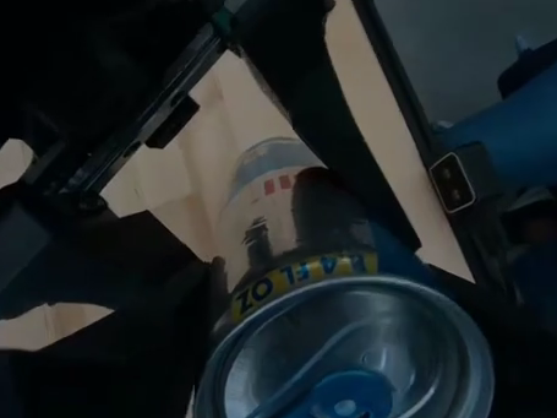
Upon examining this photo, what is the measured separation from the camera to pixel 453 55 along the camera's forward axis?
50.47 inches

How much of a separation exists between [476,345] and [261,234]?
5.2cm

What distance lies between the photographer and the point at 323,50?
103mm

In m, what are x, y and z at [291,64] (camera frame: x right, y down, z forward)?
(0.003, -0.037, 0.102)

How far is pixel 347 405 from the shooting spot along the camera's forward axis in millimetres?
82

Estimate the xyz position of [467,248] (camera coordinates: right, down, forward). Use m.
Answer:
(0.162, 0.034, 0.336)

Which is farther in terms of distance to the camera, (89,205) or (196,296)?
(89,205)

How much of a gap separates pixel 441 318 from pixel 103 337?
6.5cm

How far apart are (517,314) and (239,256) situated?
59mm

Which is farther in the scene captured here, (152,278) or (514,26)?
(514,26)

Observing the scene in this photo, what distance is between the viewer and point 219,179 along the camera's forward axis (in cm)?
35.2

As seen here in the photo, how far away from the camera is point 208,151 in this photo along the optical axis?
1.173ft

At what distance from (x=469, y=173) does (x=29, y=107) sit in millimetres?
285

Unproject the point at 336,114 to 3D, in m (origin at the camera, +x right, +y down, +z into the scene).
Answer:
(0.016, -0.026, 0.111)

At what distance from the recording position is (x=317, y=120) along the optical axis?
110 millimetres

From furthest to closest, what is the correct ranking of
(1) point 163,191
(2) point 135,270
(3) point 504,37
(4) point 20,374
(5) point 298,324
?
(3) point 504,37 → (1) point 163,191 → (2) point 135,270 → (5) point 298,324 → (4) point 20,374

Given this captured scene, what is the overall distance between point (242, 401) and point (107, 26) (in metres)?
0.09

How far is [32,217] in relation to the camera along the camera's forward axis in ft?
0.35

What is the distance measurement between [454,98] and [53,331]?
126.2 cm

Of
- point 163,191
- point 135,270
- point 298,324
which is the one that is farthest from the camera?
point 163,191

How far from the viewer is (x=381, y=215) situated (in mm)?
118

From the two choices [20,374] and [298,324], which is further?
[298,324]

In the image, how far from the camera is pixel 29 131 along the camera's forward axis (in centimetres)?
10.8
